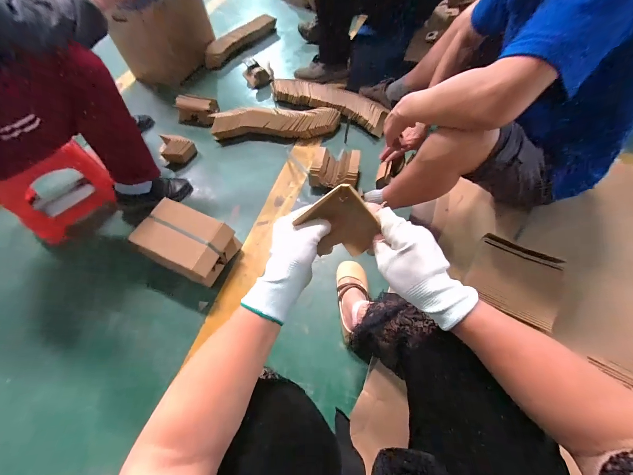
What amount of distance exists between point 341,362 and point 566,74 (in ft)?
2.363

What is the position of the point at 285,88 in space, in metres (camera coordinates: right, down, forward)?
(-0.142, -0.681, 1.263)

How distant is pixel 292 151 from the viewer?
1132mm

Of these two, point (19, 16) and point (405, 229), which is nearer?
point (405, 229)

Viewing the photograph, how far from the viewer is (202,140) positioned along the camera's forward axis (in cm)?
116.9

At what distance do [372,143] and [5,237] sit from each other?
1.426 metres

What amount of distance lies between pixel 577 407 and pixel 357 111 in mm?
1154

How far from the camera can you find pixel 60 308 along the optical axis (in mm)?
823

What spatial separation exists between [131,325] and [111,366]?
11.4 cm

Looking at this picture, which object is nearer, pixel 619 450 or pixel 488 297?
pixel 619 450

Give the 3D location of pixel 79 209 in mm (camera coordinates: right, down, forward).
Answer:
(-792, -95, 914)

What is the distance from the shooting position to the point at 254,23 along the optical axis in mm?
1621

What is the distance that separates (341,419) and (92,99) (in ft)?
3.110

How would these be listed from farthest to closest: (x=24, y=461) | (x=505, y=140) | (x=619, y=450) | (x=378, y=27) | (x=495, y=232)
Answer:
(x=378, y=27) → (x=24, y=461) → (x=495, y=232) → (x=505, y=140) → (x=619, y=450)

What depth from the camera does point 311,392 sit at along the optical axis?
66.5 cm

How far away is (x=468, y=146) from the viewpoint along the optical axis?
517mm

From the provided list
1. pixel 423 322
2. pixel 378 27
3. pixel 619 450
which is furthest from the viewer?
pixel 378 27

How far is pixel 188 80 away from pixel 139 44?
0.820 ft

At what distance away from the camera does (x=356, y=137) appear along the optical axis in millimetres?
1169

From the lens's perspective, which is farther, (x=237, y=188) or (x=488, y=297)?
(x=237, y=188)

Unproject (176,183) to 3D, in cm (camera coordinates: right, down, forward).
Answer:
(-51.1, -19.8, 100.5)

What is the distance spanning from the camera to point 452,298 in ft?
0.944

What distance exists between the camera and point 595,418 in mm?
237
